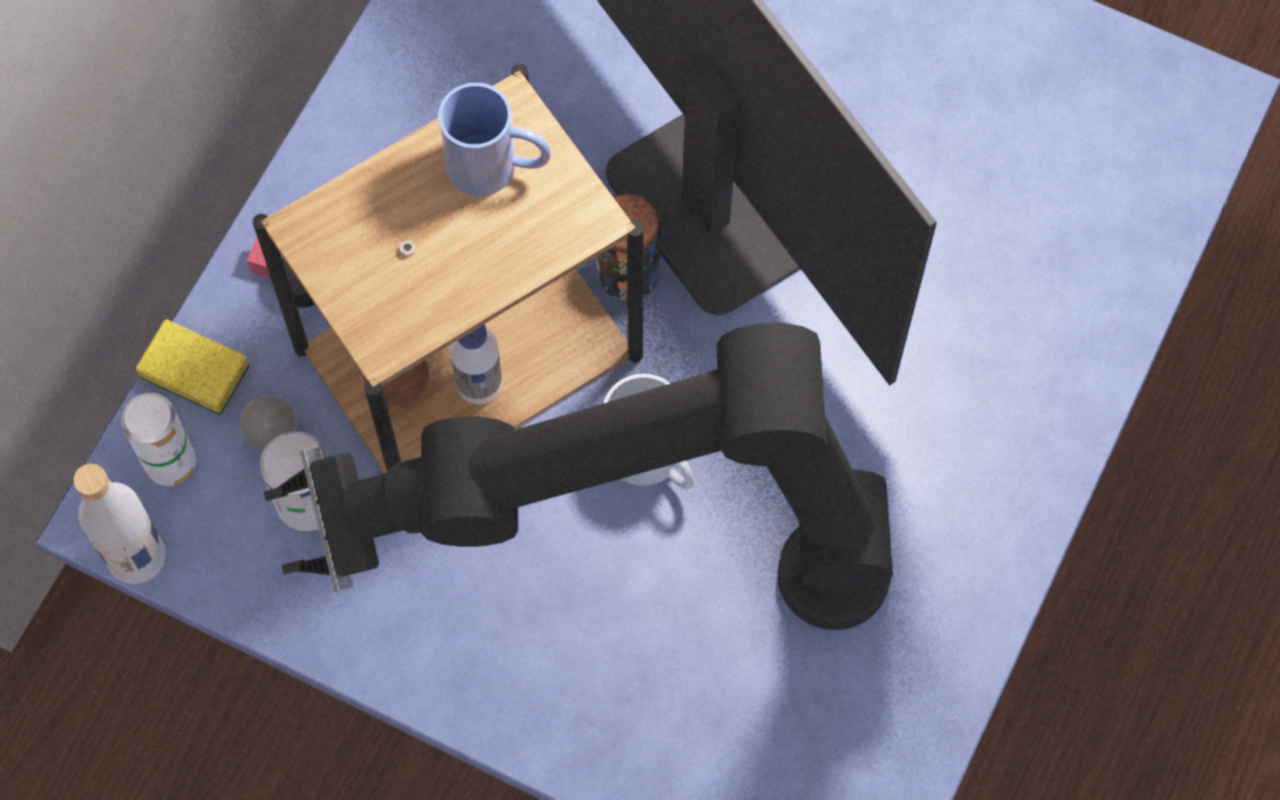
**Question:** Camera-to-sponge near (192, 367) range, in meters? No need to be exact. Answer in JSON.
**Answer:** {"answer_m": 2.6}

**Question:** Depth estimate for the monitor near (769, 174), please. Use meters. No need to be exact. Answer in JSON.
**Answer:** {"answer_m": 2.5}

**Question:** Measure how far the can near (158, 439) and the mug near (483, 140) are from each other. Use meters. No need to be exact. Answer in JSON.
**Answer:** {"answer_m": 0.4}

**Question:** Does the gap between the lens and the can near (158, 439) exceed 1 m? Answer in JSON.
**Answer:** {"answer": true}

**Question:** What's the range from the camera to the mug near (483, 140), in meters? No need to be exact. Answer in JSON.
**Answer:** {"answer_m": 2.4}

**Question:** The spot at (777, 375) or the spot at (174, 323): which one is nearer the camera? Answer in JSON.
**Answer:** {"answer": "spot at (777, 375)"}

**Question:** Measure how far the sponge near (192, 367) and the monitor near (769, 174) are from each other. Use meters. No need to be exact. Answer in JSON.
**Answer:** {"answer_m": 0.6}

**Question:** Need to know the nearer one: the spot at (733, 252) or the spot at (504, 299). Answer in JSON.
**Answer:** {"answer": "spot at (504, 299)"}

